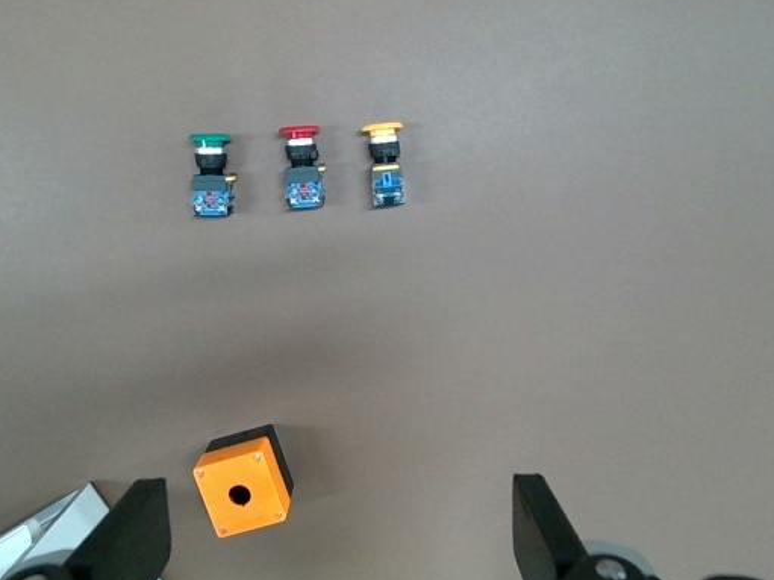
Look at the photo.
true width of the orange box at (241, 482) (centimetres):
9
